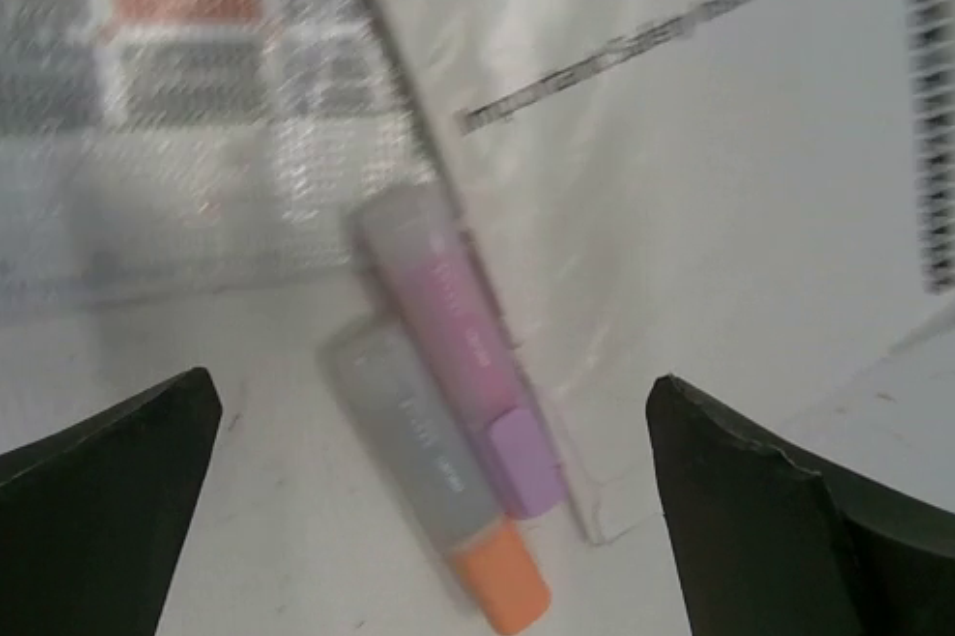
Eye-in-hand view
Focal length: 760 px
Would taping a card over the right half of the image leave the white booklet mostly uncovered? no
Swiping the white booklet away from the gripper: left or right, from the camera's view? right
